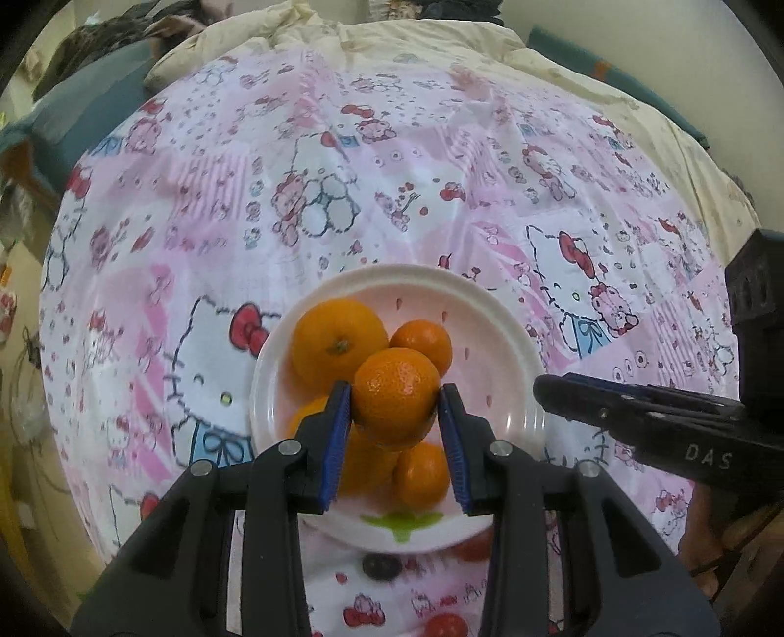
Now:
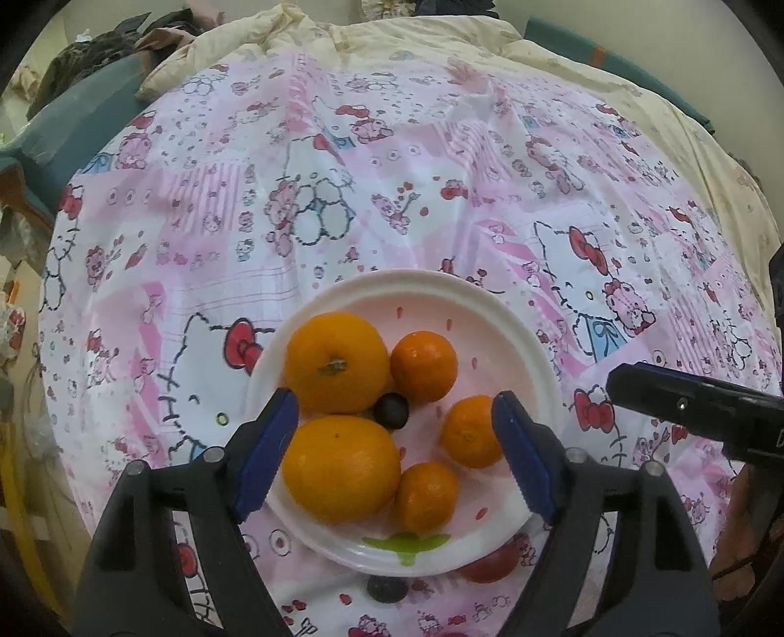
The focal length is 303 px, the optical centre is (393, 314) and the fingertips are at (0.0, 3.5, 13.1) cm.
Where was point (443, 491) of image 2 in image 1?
[437, 470]
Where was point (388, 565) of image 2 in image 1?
[384, 543]
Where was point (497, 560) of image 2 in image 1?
[486, 540]
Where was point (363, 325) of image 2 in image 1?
[366, 311]
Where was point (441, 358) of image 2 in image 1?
[437, 345]
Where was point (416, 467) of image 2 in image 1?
[413, 446]
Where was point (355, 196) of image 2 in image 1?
[359, 192]
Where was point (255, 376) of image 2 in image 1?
[261, 358]
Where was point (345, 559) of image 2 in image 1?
[342, 536]
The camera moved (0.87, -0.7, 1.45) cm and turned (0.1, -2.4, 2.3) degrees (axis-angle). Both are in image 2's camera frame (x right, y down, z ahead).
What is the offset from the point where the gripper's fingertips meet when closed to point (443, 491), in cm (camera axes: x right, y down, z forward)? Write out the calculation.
In image 1: (437, 470)
Lens distortion: too large to triangulate
Depth ~ 13.8 cm
Right of the camera ~ 2.6 cm
Down from the camera ~ 9.3 cm
From the fingertips = (right, down, depth) - fingertips = (2.6, 9.3, 13.8) - (0.0, 3.5, 13.1) = (2.6, 5.8, 0.7) cm
Between the fingers? no
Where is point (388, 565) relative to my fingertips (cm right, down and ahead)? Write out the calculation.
In image 1: (384, 543)
Lens distortion: too large to triangulate
Depth ~ 12.7 cm
Right of the camera ~ -0.3 cm
Down from the camera ~ 14.2 cm
From the fingertips = (right, down, depth) - fingertips = (-0.3, 14.2, 12.7) - (0.0, 3.5, 13.1) = (-0.3, 10.7, -0.4) cm
Between the fingers? no
